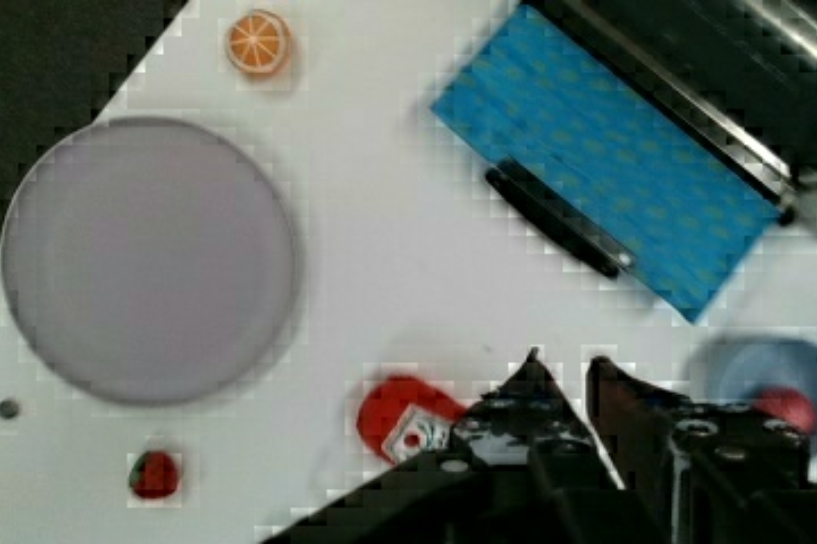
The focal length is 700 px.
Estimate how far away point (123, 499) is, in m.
0.557
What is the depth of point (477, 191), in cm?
56.3
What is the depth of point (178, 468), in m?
0.557
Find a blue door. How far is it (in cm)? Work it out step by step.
Pixel: (613, 189)
Edges: (478, 57), (732, 266)
Span in the image = √((732 − 478)² + (266 − 57)²) = 329 px
Real span ≈ 26.2 cm
Distance = focal length × real span ÷ span in the image = 700 × 26.2 ÷ 329 = 55.7 cm
